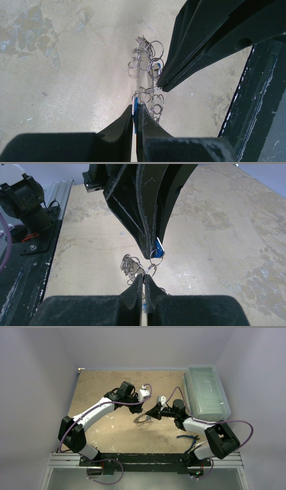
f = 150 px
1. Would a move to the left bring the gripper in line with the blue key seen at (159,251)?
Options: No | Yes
No
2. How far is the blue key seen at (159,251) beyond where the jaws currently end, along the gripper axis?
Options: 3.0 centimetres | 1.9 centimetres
1.9 centimetres
